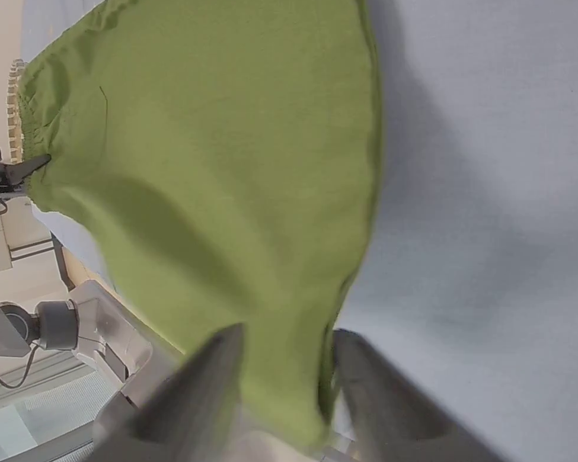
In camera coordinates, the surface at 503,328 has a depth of 11.3 cm.
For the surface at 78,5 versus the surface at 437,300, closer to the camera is the surface at 437,300.
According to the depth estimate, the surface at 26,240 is 257.6 cm from the camera.
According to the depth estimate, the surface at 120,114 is 23.8 cm from the camera.
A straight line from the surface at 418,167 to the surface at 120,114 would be 24.9 cm long.
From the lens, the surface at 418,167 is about 11.8 cm away.
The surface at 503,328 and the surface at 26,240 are 372.2 cm apart.
